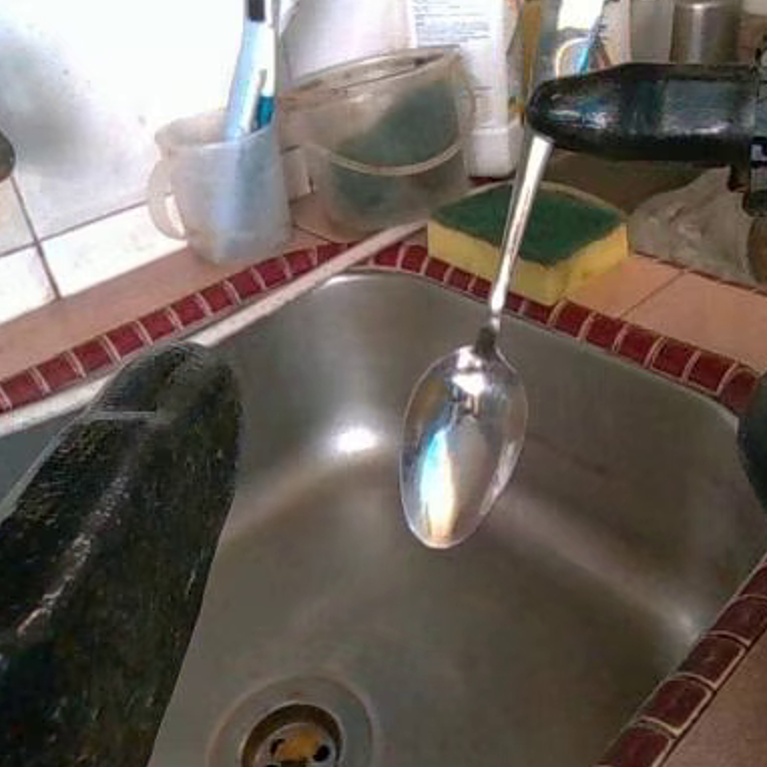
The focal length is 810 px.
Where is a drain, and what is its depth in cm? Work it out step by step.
Pixel: (292, 747)
Opposite edges: (211, 748), (370, 748)
Size in the image = 370 - 211 = 159 px
Physical size: about 8.2 cm
Distance = focal length * physical size / size in the image = 810 * 8.2 / 159 = 41.8 cm
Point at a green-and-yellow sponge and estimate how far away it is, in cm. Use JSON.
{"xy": [577, 237], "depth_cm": 44.5}
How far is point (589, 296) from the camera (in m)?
0.43
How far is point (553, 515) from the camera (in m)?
0.48
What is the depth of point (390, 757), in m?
0.40
